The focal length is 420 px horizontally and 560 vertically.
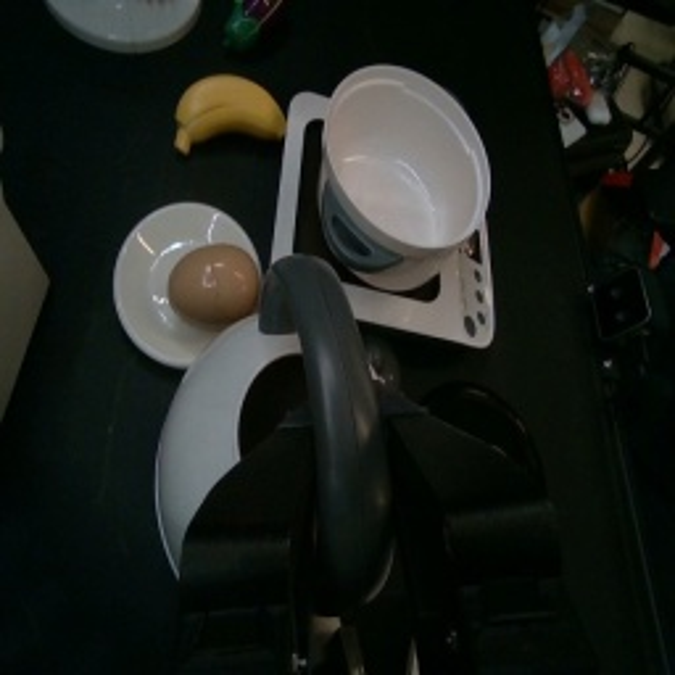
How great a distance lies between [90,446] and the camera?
0.291 meters

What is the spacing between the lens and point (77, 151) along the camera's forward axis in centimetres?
36.3

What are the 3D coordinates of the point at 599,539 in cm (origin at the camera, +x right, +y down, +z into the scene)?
(23.4, 13.4, 36.8)

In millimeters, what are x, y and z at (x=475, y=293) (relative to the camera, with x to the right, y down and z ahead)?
(128, -33, 385)

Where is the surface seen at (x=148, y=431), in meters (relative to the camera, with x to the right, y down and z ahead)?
(-0.140, 0.050, 0.304)

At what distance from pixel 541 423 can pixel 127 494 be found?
356mm

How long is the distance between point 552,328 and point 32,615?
0.470m

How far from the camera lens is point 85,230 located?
34.2cm

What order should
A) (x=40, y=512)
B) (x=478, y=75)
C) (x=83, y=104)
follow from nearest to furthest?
(x=40, y=512) → (x=83, y=104) → (x=478, y=75)

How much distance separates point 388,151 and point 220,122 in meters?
0.158

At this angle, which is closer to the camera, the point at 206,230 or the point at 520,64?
the point at 206,230

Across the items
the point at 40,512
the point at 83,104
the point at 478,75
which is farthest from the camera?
the point at 478,75

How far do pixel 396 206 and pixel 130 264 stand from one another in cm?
22.1

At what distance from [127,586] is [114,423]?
0.281ft

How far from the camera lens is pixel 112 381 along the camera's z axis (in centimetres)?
30.8

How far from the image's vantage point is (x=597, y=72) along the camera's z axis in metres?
1.186

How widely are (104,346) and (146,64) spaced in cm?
23.0

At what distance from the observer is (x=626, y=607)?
353mm

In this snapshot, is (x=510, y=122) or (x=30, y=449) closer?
(x=30, y=449)

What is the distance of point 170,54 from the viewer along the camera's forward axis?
16.51 inches

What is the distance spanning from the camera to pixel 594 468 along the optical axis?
39.0 cm

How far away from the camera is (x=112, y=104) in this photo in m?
0.386
